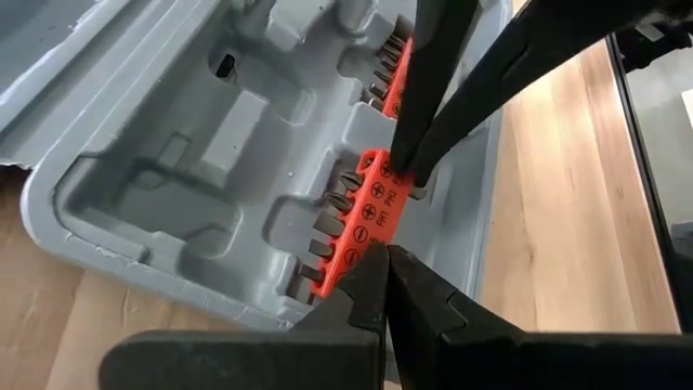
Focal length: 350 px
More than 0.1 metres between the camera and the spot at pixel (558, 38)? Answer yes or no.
no
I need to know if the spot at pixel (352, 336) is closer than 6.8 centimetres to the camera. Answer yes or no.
yes
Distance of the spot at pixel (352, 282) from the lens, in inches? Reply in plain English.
The camera is separated from the spot at pixel (352, 282) by 3.1 inches.
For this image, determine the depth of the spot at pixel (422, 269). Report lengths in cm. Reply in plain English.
The spot at pixel (422, 269) lies at roughly 8.5 centimetres from the camera.
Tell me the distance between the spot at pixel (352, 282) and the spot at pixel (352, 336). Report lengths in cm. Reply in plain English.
As the crow flies, the spot at pixel (352, 282) to the spot at pixel (352, 336) is 4.3 centimetres.
